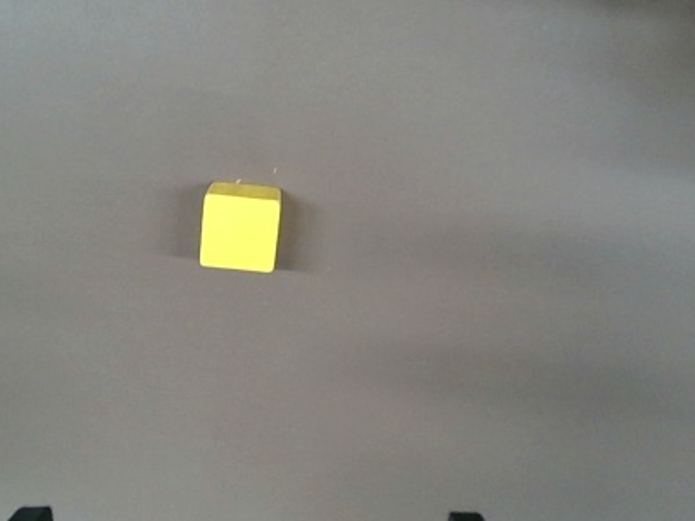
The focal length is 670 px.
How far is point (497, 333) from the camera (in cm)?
50.3
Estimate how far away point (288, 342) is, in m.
0.510
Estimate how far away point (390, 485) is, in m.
0.545
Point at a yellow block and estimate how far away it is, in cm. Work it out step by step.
Position in the image: (240, 218)
Opposite edges: (201, 223), (279, 230)
Apparent size = sqrt((279 - 201)**2 + (230 - 223)**2) = 78 px
Real size ~ 5.0 cm
Distance from the camera = focal length * real size / apparent size = 670 * 5.0 / 78 = 42.9 cm
